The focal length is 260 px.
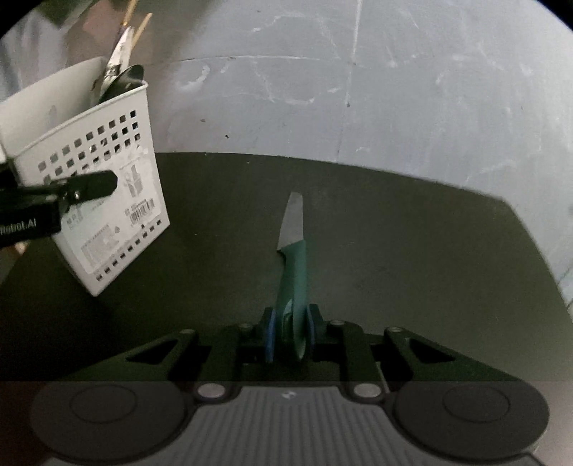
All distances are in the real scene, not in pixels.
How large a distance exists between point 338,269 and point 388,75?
268 mm

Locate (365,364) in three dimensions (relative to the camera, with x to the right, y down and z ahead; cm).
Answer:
(2.1, 3.1, 6.6)

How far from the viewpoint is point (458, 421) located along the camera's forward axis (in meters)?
0.039

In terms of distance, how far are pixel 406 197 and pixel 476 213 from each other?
0.102m

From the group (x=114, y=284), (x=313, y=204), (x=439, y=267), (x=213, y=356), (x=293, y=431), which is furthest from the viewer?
(x=313, y=204)

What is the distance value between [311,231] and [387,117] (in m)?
0.217

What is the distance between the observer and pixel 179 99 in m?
0.326

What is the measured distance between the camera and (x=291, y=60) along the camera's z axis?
281 millimetres

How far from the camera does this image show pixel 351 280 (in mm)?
203

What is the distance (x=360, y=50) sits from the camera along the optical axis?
259mm

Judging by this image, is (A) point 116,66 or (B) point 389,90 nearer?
(A) point 116,66

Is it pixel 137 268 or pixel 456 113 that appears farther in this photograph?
pixel 456 113

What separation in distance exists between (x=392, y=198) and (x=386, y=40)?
0.210 meters

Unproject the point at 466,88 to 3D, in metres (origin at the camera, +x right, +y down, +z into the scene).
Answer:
(0.249, -0.226, 0.260)

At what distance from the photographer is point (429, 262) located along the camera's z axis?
221 millimetres

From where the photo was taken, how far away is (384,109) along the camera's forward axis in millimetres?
312

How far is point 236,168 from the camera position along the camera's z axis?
0.315 metres

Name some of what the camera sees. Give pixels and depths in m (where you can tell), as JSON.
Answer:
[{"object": "dark mat", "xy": [394, 251], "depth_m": 0.229}, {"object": "basket", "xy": [113, 211], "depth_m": 0.171}, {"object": "small knife", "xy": [293, 258]}]
